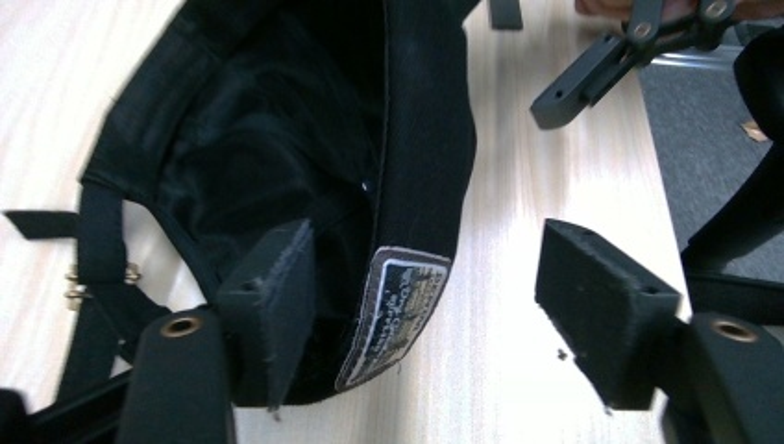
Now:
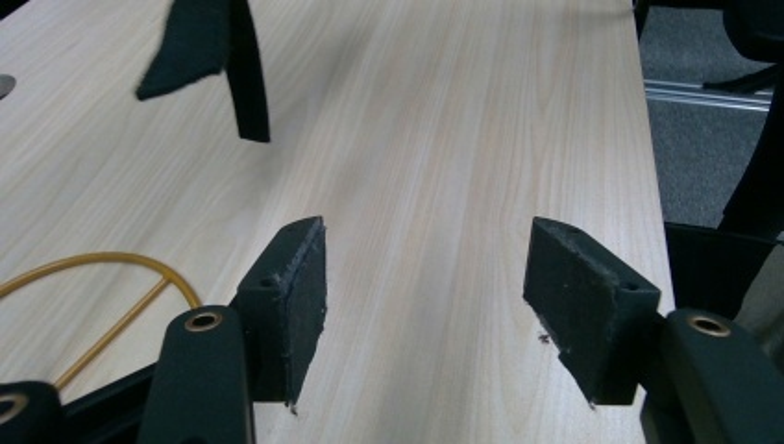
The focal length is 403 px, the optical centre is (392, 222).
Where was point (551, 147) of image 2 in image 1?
hidden
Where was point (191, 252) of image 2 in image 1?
out of view
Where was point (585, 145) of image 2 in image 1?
hidden
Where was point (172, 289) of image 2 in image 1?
out of view
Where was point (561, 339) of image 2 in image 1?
on the gripper
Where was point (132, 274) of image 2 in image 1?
out of view
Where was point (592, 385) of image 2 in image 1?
on the gripper
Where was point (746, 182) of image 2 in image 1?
[722, 221]
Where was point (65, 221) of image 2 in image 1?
out of view
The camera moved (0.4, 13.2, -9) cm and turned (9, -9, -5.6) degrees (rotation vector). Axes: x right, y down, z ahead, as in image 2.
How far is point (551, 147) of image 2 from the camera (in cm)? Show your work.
Match in image 1: hidden, so can't triangulate
Depth ~ 25.5 cm
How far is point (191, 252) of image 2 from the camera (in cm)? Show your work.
Match in image 1: out of view, so can't triangulate
Depth ~ 22.9 cm
